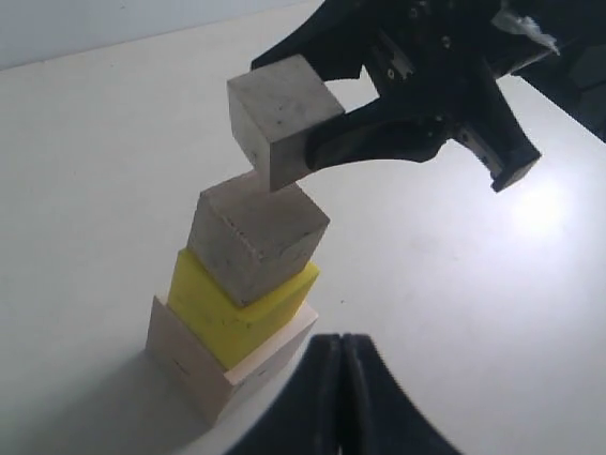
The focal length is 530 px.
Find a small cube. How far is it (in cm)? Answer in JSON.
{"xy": [253, 238], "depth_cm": 25.9}
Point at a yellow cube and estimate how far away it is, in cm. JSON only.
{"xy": [231, 331], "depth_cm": 29.9}
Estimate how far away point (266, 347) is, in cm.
34.1
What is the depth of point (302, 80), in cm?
22.6
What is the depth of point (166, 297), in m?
0.342
